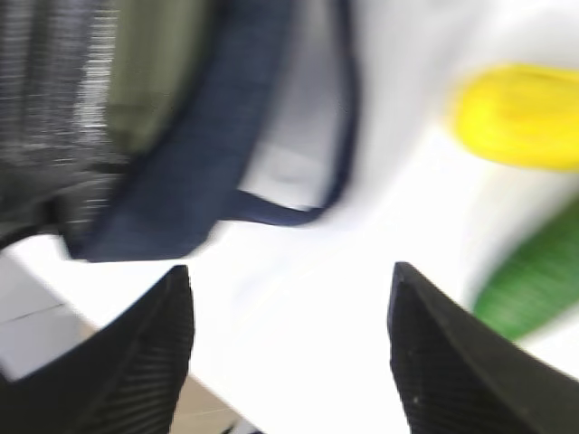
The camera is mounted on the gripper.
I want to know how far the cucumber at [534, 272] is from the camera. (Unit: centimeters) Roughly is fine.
22cm
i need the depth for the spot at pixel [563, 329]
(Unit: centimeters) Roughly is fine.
21cm
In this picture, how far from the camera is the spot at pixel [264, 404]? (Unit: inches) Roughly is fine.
15in
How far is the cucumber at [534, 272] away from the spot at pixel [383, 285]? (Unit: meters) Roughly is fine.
0.10m
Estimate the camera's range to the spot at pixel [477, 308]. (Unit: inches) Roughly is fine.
9in
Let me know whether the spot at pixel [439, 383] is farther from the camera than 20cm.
nope
